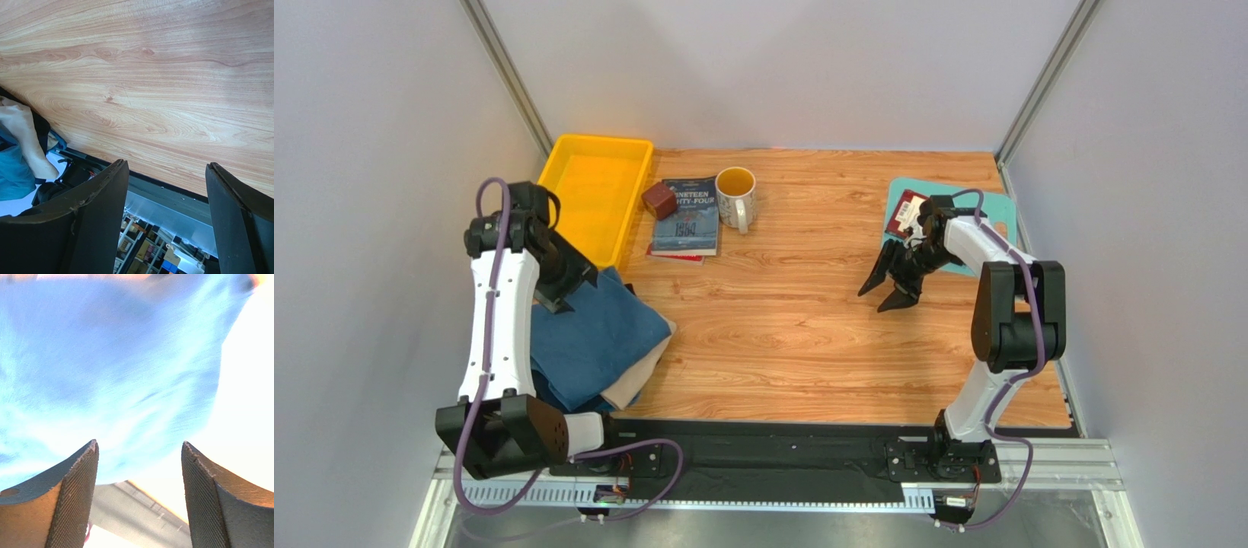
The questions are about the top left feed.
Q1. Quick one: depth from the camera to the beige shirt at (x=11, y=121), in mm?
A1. 441

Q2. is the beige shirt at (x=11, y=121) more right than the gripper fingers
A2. no

